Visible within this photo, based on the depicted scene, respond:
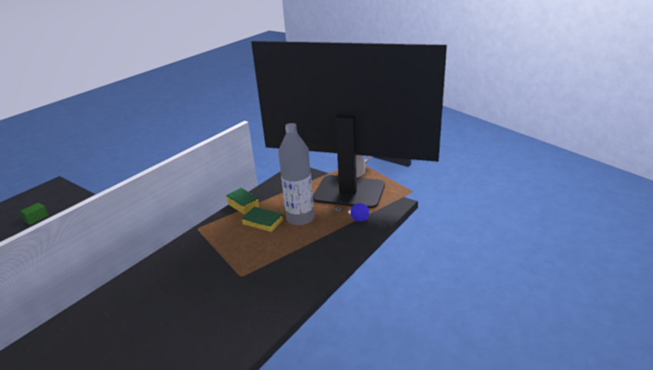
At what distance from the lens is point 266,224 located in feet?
4.722

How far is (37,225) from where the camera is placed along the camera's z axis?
1350 millimetres

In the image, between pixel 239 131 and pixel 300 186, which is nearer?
pixel 300 186

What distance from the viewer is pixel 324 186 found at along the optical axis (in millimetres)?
1636

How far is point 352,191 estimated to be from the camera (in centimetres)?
157.7

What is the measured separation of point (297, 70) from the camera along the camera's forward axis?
1.443 m

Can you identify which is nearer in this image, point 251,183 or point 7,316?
point 7,316

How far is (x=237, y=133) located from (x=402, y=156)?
0.703m

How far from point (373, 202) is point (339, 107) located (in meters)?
0.319

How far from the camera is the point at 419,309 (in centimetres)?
229.5

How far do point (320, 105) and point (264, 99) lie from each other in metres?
0.186

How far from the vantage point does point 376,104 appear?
1426mm

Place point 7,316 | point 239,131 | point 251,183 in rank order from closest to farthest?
point 7,316 < point 239,131 < point 251,183

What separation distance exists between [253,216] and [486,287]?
1.428 metres

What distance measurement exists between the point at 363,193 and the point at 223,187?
1.995 feet

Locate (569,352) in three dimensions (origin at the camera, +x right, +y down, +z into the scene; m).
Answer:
(1.028, 0.708, 2.036)

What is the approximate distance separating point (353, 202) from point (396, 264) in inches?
44.79

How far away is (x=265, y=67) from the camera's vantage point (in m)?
1.468

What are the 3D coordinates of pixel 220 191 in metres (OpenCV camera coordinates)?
(-0.414, 0.026, 1.880)

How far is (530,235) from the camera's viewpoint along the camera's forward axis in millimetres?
2729

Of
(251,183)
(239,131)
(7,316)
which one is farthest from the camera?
(251,183)

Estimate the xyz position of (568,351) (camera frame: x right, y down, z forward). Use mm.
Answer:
(1028, 704, 2043)
